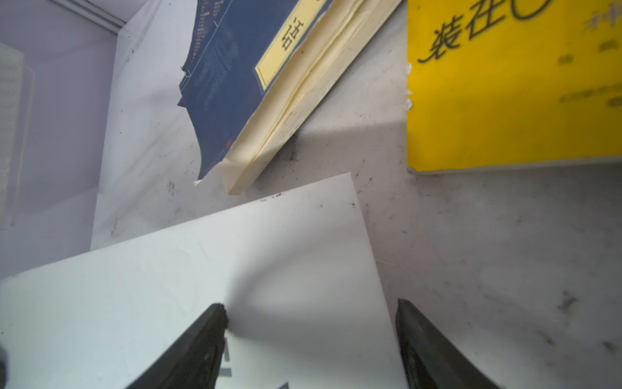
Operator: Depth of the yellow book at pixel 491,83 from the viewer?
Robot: 3.4 inches
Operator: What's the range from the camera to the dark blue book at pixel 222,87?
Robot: 7.1 inches
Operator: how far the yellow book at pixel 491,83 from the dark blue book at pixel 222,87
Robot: 6.9 inches
